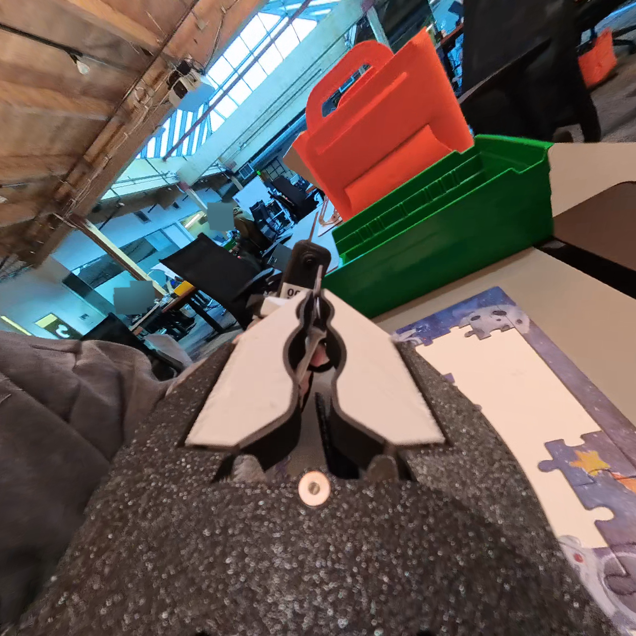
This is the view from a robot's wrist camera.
> What is the depth value of pixel <59, 184>, in inches? Tell me briefly.
I'd estimate 178.0 inches.
> Identify whichever of pixel <412, 107> and pixel <224, 301> lies farther from the camera. Tell me briefly.
That's pixel <224, 301>.
> Distance of pixel <2, 405> from the lens, in inches? Tell me briefly.
10.9 inches, roughly.
> Measure pixel <622, 532> to pixel <412, 107>, straight line. Give it in inches. Tell me briefly.
Close to 23.2 inches.
> distance camera pixel <622, 532>
Give it in inches. Tell me briefly.
About 5.3 inches.
> Say the depth of pixel <80, 43>. Give it in inches. Tell me briefly.
Somewhere near 120.0 inches.
> Can you tell how far pixel <542, 453> is from the camera, in inches? Tell me briefly.
Its depth is about 6.9 inches.
